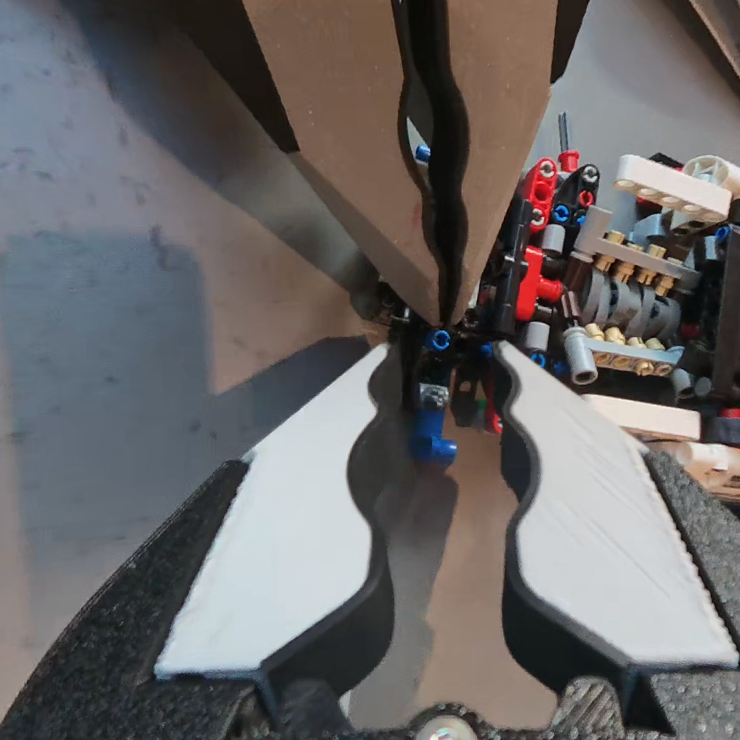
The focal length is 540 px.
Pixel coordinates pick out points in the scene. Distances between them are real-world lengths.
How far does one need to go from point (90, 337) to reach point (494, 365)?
111 mm

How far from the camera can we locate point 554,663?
6.6 centimetres

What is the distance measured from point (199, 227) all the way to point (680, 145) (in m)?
0.189

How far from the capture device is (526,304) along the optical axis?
6.34 inches

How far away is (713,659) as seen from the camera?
56 millimetres

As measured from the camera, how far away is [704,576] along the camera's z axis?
66 mm

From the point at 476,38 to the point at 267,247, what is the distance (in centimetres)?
8.9

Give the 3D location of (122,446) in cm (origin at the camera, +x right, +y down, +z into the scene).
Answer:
(-6.7, 2.2, 16.2)

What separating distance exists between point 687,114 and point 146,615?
0.838ft

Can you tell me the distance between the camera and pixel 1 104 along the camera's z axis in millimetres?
165

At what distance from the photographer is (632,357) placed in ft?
0.507

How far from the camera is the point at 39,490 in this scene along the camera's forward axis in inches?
6.19

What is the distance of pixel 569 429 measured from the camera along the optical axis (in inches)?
3.80

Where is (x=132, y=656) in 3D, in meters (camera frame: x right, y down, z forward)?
(-0.027, 0.034, 0.066)

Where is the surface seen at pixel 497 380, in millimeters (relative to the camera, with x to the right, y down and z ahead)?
(32, 3, 128)

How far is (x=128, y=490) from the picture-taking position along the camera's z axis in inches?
6.35

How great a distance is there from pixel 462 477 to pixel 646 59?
0.607 ft
